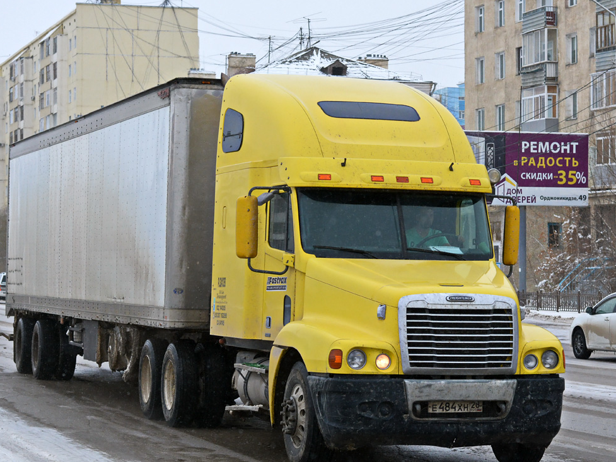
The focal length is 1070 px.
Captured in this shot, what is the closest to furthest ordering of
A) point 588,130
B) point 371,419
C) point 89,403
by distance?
point 371,419, point 89,403, point 588,130

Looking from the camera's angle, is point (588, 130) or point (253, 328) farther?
point (588, 130)

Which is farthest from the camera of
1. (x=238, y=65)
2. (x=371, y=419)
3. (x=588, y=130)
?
(x=238, y=65)

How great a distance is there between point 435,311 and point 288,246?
1.75 metres

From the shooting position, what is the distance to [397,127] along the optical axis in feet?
33.5

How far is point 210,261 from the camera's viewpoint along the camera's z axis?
12.1 meters

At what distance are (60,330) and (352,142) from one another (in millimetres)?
9053

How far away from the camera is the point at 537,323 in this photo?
37.9 metres

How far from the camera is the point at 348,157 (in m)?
9.82

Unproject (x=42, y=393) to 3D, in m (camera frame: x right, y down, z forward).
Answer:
(-3.81, 2.34, 15.42)

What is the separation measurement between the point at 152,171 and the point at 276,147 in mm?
2877

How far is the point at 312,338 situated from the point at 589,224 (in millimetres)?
43097

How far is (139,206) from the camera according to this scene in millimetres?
12994

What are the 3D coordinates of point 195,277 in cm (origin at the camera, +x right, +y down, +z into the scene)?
(-127, 52, 1203)

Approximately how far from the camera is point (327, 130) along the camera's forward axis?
32.8 ft

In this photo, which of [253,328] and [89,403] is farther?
[89,403]

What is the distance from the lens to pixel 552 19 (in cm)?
5725

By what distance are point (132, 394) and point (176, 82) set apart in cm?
546

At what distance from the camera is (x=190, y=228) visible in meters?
12.0

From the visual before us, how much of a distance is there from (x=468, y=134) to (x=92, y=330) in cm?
2940

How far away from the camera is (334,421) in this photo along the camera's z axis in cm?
856

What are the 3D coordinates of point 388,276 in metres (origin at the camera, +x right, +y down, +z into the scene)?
(0.68, 0.38, 9.02)

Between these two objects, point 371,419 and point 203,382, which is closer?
point 371,419
